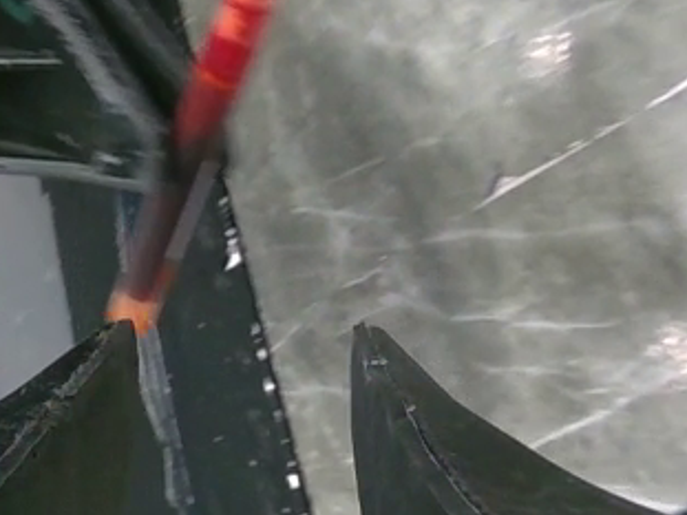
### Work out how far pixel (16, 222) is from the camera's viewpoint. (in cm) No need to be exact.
48cm

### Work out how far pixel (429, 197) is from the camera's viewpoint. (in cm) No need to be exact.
32cm

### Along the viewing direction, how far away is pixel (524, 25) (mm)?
300mm

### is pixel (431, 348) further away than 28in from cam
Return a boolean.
false

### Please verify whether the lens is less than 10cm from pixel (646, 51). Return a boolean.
false

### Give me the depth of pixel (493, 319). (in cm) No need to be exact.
29cm

